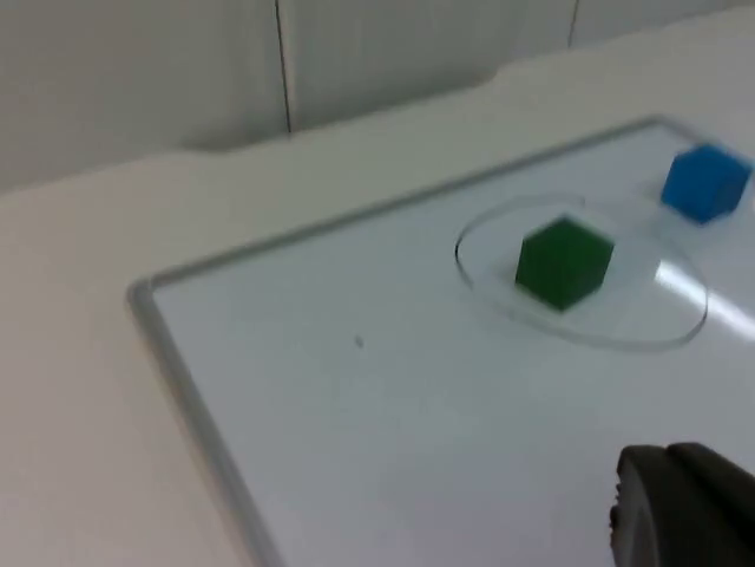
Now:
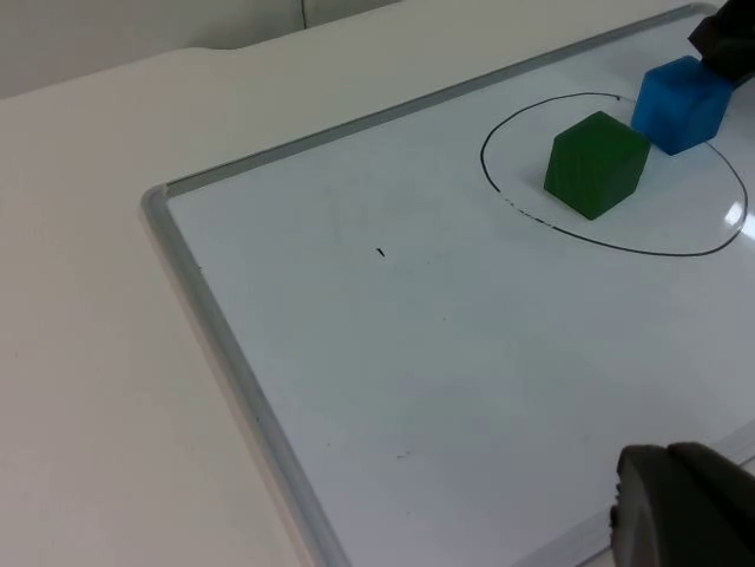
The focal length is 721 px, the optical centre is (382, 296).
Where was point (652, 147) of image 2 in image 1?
[617, 246]
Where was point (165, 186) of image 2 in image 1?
[150, 278]
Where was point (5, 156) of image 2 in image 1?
out of view
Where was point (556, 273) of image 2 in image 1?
[527, 364]
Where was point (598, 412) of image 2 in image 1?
[570, 500]
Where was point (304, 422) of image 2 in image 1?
[281, 510]
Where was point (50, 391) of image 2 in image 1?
[27, 479]
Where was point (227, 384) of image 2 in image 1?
[204, 472]
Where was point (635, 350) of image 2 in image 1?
[604, 439]
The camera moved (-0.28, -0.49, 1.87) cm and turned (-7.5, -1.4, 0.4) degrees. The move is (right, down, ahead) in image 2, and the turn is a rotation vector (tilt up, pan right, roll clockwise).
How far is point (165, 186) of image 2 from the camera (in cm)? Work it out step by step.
In image 1: (150, 278)
Lens distortion: small
With the camera's turn undone = (150, 278) rotated by (7.5, 1.4, -0.4) degrees = (166, 185)
Disparity in x = 166 - 165 = 1 px, too small to triangulate
Estimated depth: about 57.9 cm
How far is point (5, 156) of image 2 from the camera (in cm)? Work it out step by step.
In image 1: out of view, so can't triangulate
Estimated depth: about 60.8 cm
